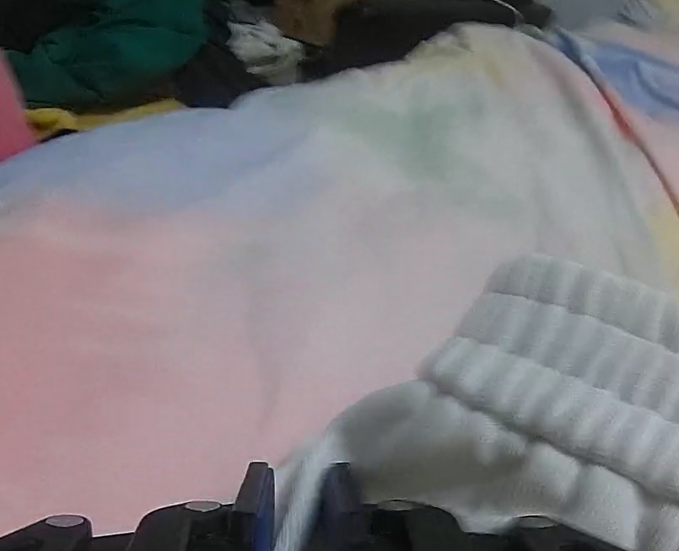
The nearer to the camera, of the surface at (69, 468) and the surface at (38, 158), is the surface at (69, 468).
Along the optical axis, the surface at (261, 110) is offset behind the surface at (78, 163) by 11.4cm.
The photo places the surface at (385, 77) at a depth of 60.9cm.
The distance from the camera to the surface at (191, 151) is 40.9cm.
